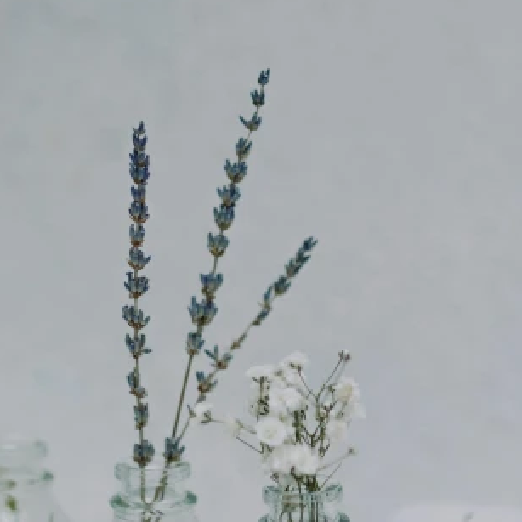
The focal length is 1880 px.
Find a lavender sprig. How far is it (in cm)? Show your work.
Pixel: (215, 250)
Endpoints: (167, 465), (266, 70)
Apparent span = sqrt((266 - 167)**2 + (465 - 70)**2) = 407 px
Actual span ~ 13.1 cm
Distance from the camera = focal length * actual span / apparent span = 1880 * 13.1 / 407 = 60.5 cm
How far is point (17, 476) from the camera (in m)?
0.639
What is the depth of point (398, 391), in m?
0.775
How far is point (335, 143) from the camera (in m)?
0.765
